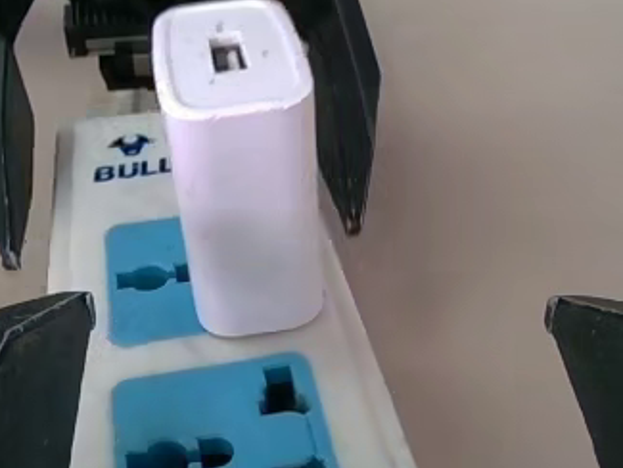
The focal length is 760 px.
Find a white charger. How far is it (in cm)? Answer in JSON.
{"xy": [236, 163], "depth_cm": 11.8}
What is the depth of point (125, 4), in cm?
19.4
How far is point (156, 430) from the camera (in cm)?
12.1
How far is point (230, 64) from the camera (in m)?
0.124
